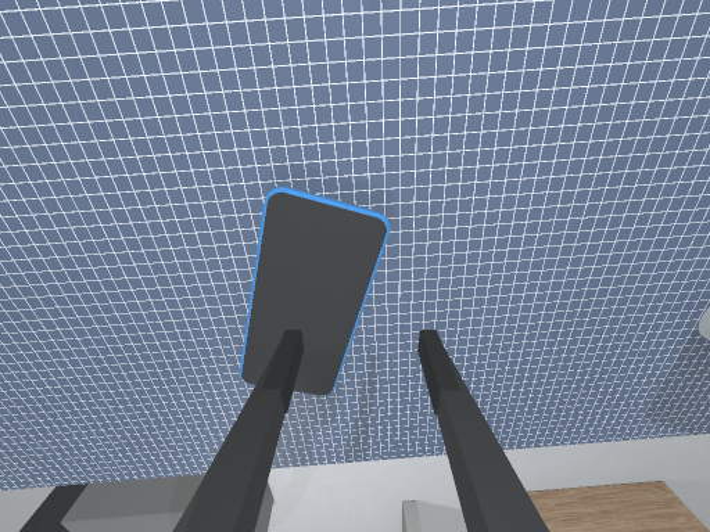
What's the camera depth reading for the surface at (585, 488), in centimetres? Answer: Roughly 143.6 cm.
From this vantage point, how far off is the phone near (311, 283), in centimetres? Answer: Roughly 16.3 cm.
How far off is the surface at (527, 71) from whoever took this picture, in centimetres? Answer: Roughly 12.9 cm.
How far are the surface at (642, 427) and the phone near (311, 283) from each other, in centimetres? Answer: Roughly 32.5 cm.
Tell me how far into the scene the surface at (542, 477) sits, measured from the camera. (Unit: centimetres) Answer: Roughly 139.2 cm.
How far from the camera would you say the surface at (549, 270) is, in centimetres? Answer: Roughly 17.5 cm.
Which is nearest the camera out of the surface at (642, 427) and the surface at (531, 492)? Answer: The surface at (642, 427).
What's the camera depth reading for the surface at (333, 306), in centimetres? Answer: Roughly 17.0 cm.
